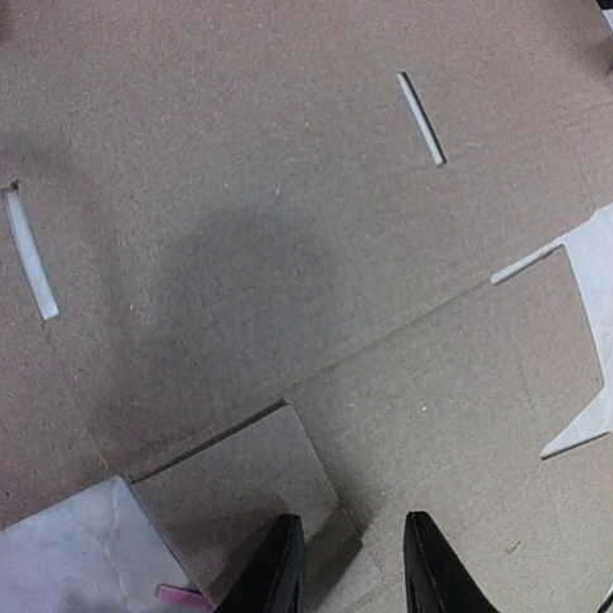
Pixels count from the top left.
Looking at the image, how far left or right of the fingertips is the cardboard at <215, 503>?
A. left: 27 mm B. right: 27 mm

A

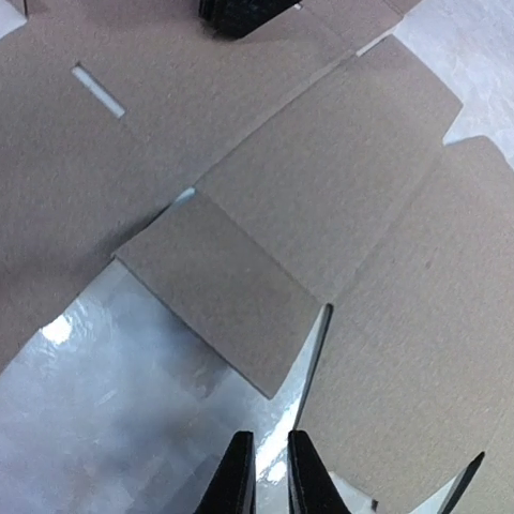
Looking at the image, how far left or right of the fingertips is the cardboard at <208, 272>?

Left: 19 mm

